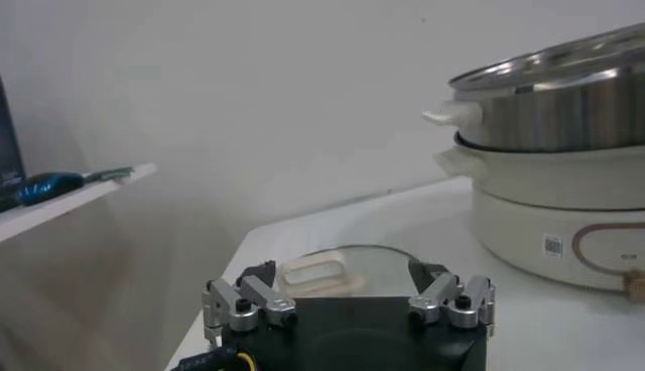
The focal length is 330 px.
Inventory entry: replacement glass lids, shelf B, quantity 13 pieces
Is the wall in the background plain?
Yes, it is plain.
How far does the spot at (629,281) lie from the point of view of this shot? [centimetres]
It's about 28.5 centimetres away.
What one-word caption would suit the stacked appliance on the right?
Steamer
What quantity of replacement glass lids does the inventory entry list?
13 pieces
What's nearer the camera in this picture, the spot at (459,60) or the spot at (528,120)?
It's the spot at (528,120).
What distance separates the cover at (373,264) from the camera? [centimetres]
About 47.1 centimetres.
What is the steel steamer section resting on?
It is resting on the cream-colored pot below it.
